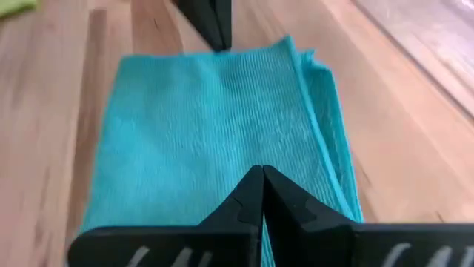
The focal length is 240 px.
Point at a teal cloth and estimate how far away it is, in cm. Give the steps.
Pixel: (212, 114)
Opposite edges: (100, 137), (343, 128)
Span in the image = √((343 - 100)² + (137 - 128)²) = 243 px
True span ≈ 16.5 cm
Distance = focal length · true span / span in the image = 240 · 16.5 / 243 = 16.3 cm
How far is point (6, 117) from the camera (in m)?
0.187
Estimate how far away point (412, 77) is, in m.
0.170
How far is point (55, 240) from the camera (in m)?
0.137
